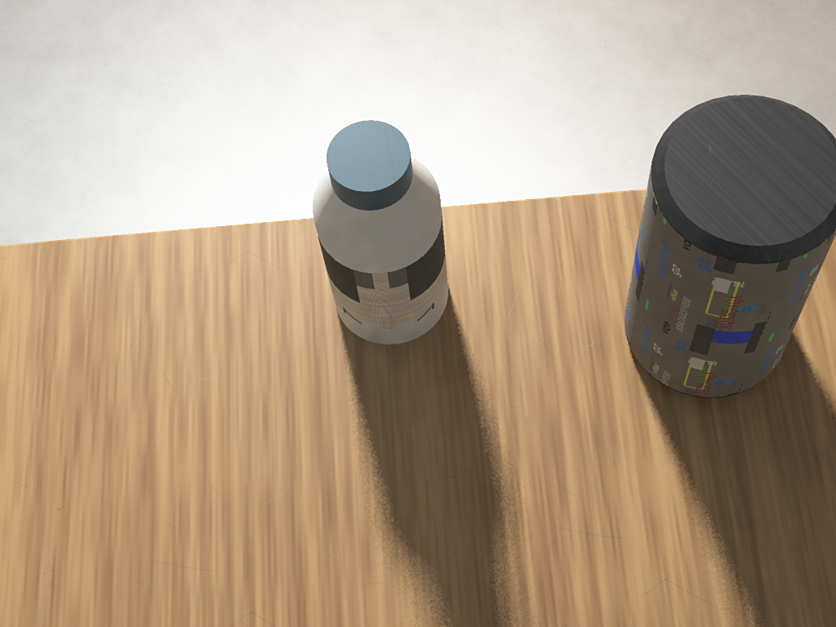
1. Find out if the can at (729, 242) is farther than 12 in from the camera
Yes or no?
yes
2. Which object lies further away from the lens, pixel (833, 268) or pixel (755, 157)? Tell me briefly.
Probably pixel (833, 268).
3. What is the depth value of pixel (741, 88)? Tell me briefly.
Looks like 67.0 in.
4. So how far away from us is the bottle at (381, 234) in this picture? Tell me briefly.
Maybe 19.1 in.
